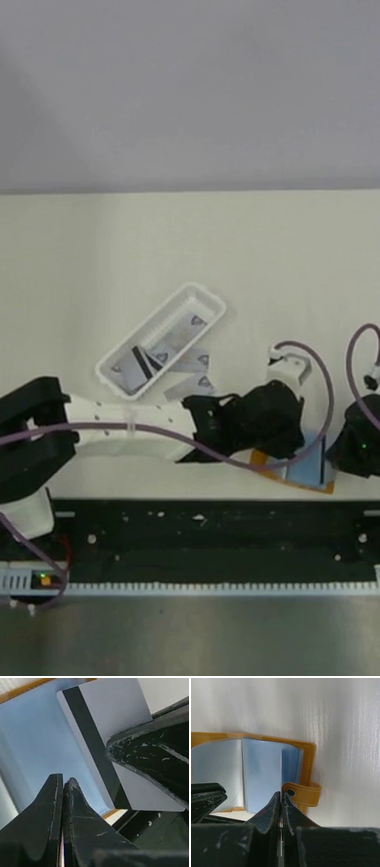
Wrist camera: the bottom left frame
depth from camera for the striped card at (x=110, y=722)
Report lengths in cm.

Close to 17.9 cm.

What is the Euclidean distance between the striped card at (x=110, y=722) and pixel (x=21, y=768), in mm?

My estimate is 58 mm.

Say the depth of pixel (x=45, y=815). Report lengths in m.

Depth: 0.098 m.

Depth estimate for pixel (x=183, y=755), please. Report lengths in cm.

Somewhere near 15.6 cm.

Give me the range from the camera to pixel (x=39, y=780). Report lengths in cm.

It's about 19.8 cm away.

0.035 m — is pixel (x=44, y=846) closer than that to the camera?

No

